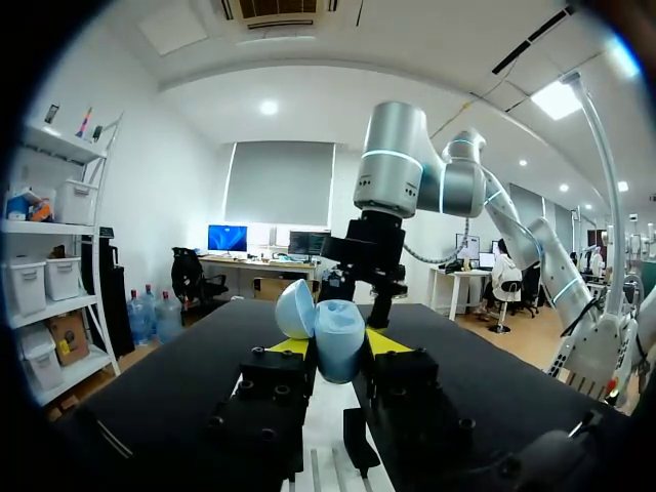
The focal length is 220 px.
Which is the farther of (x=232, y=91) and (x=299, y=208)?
(x=299, y=208)

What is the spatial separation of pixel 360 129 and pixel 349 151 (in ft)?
1.509

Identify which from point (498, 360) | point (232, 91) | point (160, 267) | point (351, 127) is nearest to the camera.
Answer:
point (498, 360)

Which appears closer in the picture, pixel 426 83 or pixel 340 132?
pixel 426 83

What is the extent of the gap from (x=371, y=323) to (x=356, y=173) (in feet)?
9.286

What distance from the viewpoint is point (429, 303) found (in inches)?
106.53

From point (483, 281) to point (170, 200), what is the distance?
448.4 cm

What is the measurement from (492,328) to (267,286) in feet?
8.352

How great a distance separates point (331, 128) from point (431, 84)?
141.9 centimetres

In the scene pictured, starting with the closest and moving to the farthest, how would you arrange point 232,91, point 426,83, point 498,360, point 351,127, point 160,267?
point 498,360 < point 426,83 < point 232,91 < point 160,267 < point 351,127

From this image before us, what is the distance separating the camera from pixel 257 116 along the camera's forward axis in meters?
2.102

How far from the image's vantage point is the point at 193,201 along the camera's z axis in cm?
231.9

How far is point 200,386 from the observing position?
0.204 m

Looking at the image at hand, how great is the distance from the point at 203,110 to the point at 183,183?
0.936m

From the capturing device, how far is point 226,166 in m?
2.771

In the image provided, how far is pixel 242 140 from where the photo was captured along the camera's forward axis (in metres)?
2.695

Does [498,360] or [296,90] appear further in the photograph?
[296,90]

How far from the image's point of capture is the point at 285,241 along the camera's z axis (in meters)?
2.809

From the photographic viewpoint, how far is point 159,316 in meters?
1.292

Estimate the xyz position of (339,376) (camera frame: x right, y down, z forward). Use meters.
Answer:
(0.001, 0.065, 0.098)

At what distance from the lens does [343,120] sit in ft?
7.399

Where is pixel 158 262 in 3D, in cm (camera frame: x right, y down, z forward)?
(-194.2, 13.6, 172.8)

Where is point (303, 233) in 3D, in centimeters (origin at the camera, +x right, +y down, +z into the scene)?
(-42.8, -21.1, 264.7)
